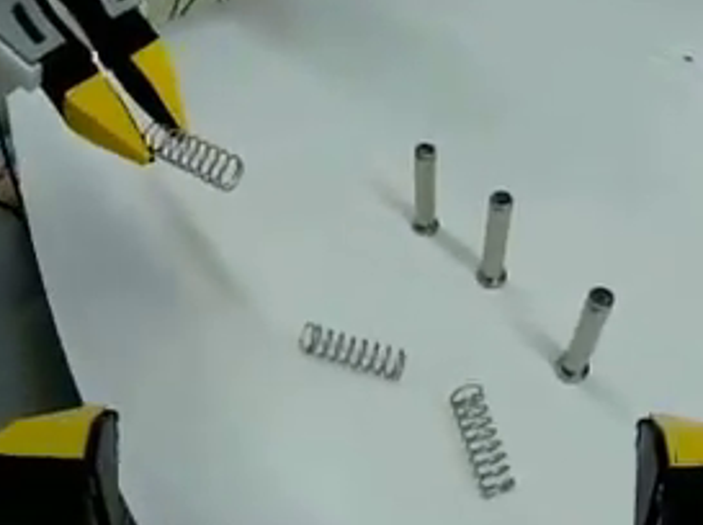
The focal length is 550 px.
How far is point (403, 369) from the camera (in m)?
0.257
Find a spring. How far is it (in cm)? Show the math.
Location: (341, 348)
Edge pixels: (299, 335), (403, 366)
Size in the image = √((403 − 299)² + (366 − 335)²) = 109 px
Physical size ≈ 5.6 cm
Distance from the camera = focal length × physical size / size in the image = 550 × 5.6 / 109 = 28.3 cm
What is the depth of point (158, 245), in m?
0.334
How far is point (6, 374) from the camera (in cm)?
25.4
